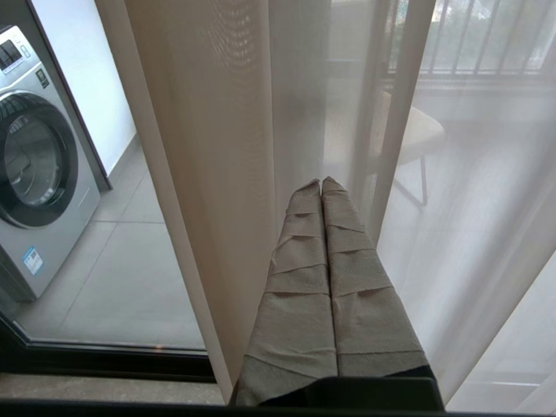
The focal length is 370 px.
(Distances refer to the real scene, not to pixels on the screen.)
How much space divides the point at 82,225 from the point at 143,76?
1.549 meters

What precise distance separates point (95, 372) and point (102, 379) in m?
0.032

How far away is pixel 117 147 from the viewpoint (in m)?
1.949

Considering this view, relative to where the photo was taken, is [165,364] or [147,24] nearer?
[147,24]

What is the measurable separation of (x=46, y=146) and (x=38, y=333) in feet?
2.225

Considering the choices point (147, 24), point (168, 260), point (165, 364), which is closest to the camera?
point (147, 24)

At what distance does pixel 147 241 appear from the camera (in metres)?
1.630

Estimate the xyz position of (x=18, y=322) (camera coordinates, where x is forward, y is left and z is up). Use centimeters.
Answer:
(133.4, 91.6, -40.4)

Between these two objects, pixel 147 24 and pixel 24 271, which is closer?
pixel 147 24

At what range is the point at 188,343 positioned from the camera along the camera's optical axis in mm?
1282

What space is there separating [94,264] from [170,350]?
1.940 ft

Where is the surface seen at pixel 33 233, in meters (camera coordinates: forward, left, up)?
(1.346, 0.870, -0.091)

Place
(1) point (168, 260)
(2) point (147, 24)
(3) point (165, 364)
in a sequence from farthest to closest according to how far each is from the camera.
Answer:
(1) point (168, 260)
(3) point (165, 364)
(2) point (147, 24)

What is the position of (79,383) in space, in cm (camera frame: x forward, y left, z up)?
(118.8, 62.8, -55.7)

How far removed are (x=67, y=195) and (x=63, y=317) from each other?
469mm

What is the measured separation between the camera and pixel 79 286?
1476 millimetres

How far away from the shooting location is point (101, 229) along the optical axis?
1.684m

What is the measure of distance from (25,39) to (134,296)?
0.995m

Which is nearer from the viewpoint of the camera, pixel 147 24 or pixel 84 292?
pixel 147 24

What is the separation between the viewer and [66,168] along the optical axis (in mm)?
1495

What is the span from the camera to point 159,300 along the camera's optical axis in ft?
4.654

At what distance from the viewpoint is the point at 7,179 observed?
1.218 m

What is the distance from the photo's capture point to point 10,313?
49.12 inches
